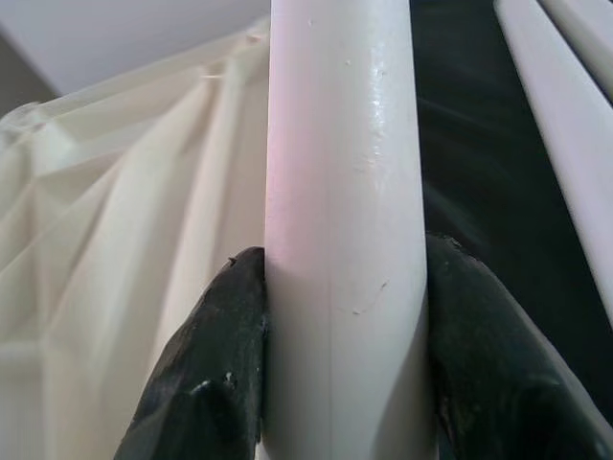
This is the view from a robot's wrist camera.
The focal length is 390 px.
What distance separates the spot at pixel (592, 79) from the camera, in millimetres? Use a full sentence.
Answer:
The spot at pixel (592, 79) is at a depth of 183mm.
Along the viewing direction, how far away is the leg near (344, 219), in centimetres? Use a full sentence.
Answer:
Looking through the camera, the leg near (344, 219) is about 6.9cm away.
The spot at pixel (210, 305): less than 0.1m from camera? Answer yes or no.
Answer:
yes
